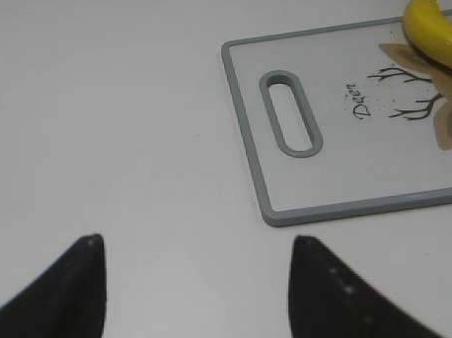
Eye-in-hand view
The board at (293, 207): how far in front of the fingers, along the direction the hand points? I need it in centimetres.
roughly 23.7 cm
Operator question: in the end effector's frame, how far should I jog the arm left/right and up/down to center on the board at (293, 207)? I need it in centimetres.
7.9 cm to the right; 10.8 cm down
